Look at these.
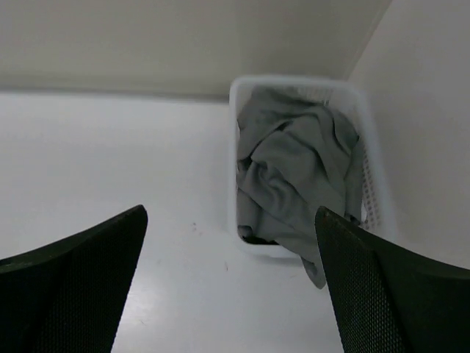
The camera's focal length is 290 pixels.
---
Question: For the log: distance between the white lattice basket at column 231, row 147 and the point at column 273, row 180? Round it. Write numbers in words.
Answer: four inches

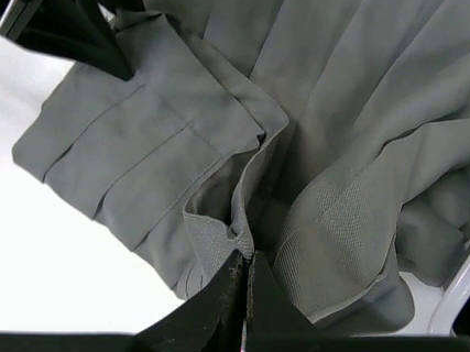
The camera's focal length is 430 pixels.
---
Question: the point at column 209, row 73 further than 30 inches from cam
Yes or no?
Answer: no

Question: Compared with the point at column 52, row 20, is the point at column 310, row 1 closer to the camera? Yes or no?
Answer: no

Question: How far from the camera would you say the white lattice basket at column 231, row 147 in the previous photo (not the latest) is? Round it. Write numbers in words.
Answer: twenty inches

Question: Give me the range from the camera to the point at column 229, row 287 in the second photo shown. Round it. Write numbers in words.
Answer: four inches

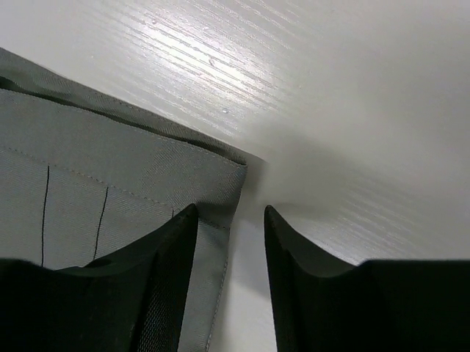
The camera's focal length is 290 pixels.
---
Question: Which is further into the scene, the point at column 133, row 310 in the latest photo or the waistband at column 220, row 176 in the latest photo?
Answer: the waistband at column 220, row 176 in the latest photo

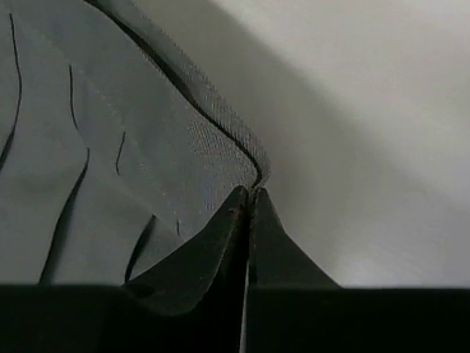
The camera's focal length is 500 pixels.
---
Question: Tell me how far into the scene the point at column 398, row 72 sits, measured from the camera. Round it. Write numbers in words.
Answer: ten inches

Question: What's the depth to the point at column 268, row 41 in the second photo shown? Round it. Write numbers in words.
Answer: fourteen inches

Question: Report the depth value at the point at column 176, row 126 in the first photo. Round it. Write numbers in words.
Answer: twenty-five inches

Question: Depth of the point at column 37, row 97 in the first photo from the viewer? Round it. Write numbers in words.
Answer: twenty-six inches

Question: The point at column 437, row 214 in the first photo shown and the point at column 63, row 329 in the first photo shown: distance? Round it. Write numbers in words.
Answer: seventeen inches

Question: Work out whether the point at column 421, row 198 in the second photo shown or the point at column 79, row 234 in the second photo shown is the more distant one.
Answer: the point at column 79, row 234 in the second photo shown

